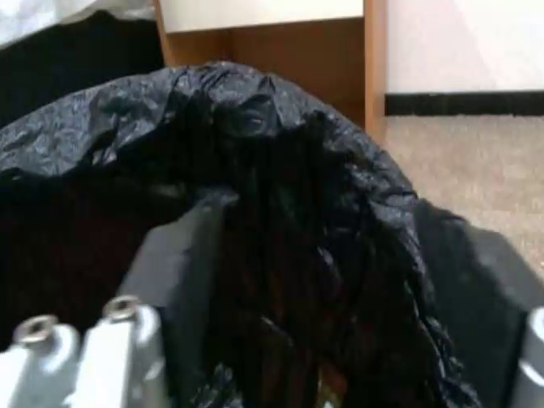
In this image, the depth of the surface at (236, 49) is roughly 40 inches.
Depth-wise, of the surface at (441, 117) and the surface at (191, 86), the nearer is the surface at (191, 86).
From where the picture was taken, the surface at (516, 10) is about 35 inches away.
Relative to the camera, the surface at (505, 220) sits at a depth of 27 inches.
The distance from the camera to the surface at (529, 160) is 32 inches.
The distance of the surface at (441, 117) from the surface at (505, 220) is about 15 inches.
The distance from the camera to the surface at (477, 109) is 39 inches.
